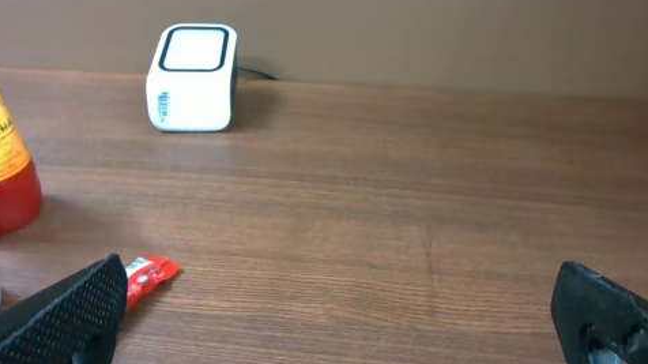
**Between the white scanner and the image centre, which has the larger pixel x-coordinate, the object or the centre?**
the centre

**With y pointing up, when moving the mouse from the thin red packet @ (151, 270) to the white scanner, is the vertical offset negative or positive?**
positive

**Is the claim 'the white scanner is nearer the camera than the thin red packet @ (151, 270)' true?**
no

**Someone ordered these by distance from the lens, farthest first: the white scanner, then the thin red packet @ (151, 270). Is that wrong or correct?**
correct

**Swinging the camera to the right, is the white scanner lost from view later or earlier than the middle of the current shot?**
earlier

